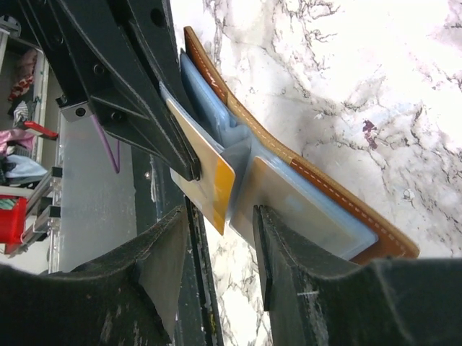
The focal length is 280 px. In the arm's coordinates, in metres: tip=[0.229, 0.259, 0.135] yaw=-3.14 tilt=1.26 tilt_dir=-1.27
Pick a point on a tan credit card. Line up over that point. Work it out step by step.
Tan credit card: pixel (209, 192)
Spot straight below the gripper: (229, 213)
Error right in the picture ~ -0.007 m
Error up in the picture ~ 0.011 m
Picture right, in the arm's axes = (cos(yaw), sin(yaw)) = (cos(-3.14), sin(-3.14)) = (-1.000, -0.002)
Picture up, in the arm's axes = (-sin(yaw), cos(yaw)) = (0.002, -1.000)
Move = error right * picture right + error up * picture up = -0.007 * (-1.000, -0.002) + 0.011 * (0.002, -1.000) = (0.007, -0.011) m
Target = tip + move = (0.229, 0.259) + (0.007, -0.011) = (0.236, 0.248) m
Length of the move = sqrt(0.007**2 + (-0.011)**2) = 0.013 m
Lined up before moving (within 0.02 m)? 0.013 < 0.02, so yes
